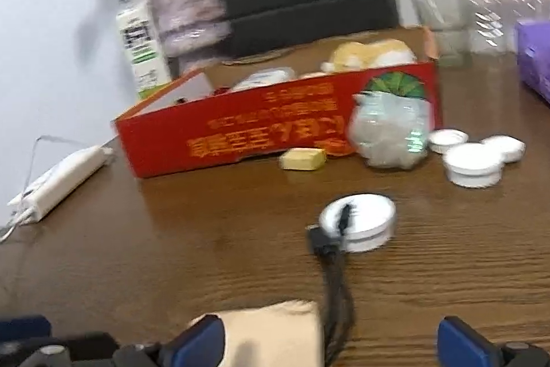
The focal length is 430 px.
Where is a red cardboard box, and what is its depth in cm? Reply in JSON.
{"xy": [275, 138], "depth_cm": 37.1}
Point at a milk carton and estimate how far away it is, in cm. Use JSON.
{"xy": [141, 46], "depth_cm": 64.9}
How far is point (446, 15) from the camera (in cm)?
56.2
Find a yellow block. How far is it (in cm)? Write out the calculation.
Pixel: (302, 159)
Opposite edges: (279, 159), (326, 159)
Size in pixels = 326 - 279 = 47 px
Actual size ≈ 4.0 cm
Distance from the camera = focal length · actual size / size in pixels = 430 · 4.0 / 47 = 36.6 cm
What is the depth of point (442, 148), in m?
0.32
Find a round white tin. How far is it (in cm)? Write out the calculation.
Pixel: (361, 218)
Opposite edges: (322, 228), (396, 218)
Size in pixels = √((396 - 322)² + (228 - 218)²) = 75 px
Actual size ≈ 4.2 cm
Distance from the camera = focal length · actual size / size in pixels = 430 · 4.2 / 75 = 24.1 cm
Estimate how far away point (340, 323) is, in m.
0.20
